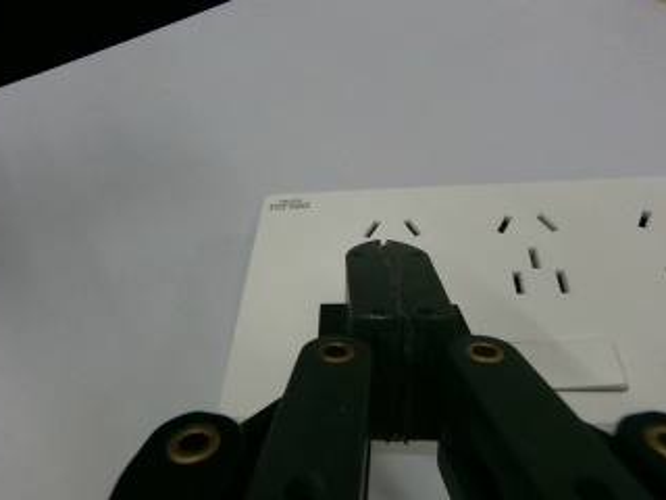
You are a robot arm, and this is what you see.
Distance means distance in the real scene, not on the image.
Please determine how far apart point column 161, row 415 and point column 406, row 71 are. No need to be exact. A straight line from point column 161, row 415 to point column 406, row 71 would be 21 cm long.
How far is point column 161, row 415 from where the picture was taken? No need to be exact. The photo places point column 161, row 415 at a depth of 15 cm.
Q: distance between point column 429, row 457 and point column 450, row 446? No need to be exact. Point column 450, row 446 lies at a distance from point column 429, row 457 of about 5 cm.
